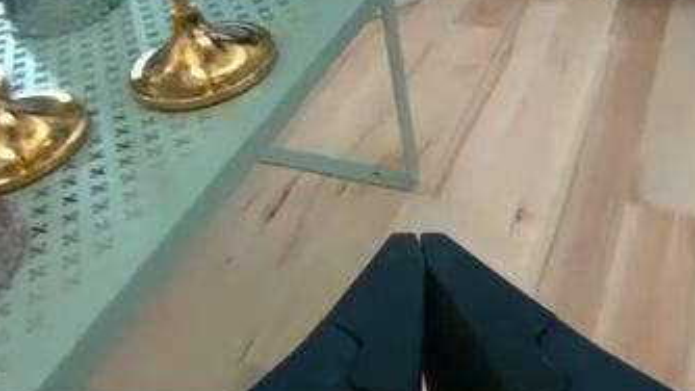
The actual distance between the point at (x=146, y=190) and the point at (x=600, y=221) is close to 0.282 m.
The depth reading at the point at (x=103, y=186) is 0.262 m.
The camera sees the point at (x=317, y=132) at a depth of 0.529 m.
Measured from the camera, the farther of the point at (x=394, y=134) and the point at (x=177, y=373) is the point at (x=394, y=134).
